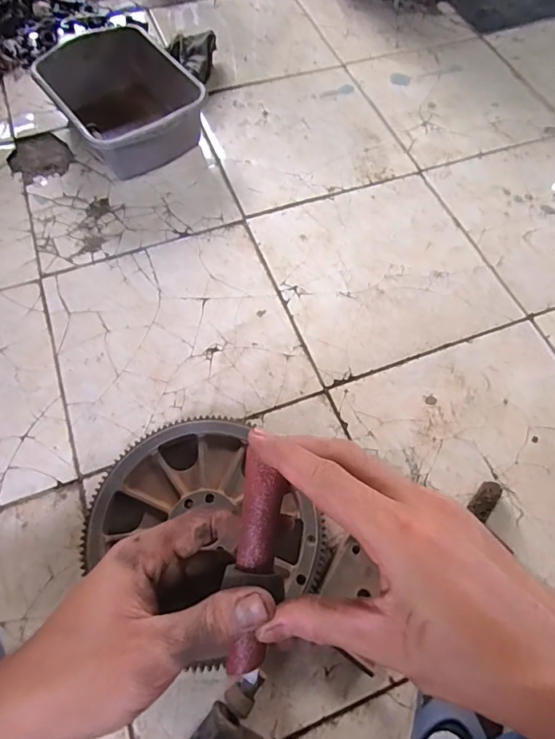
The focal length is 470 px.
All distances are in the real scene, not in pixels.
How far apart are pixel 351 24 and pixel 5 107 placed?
89.5 cm

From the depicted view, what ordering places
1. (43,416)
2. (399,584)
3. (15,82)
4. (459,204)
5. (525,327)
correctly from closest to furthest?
(399,584)
(43,416)
(525,327)
(459,204)
(15,82)

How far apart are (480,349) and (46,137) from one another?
1.037 metres

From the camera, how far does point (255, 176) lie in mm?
990

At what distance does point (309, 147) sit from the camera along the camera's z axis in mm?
1038

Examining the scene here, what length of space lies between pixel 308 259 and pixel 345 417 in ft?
1.066

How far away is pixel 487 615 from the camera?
0.172 metres

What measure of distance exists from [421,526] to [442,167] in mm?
1025

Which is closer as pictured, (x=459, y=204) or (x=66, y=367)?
(x=66, y=367)

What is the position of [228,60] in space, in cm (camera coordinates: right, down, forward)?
(-11.9, -76.0, 116.2)

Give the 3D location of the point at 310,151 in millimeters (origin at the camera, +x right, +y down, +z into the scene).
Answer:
(73, -478, 1033)

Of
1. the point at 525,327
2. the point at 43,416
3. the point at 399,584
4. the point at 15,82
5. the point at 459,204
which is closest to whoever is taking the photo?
the point at 399,584

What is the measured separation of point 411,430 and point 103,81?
105.9cm

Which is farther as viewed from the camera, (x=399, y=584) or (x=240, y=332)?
(x=240, y=332)

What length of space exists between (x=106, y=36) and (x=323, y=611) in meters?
1.272

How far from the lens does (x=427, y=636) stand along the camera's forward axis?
17.6 cm

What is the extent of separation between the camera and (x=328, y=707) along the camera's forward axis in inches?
22.90

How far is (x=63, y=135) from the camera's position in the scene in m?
1.045

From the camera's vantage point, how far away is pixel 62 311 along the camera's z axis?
0.850 m

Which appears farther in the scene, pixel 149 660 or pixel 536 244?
pixel 536 244

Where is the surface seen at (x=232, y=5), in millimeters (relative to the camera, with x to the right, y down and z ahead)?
(-123, -991, 1284)

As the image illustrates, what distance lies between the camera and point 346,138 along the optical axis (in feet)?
3.441

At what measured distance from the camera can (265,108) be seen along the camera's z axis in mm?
1088
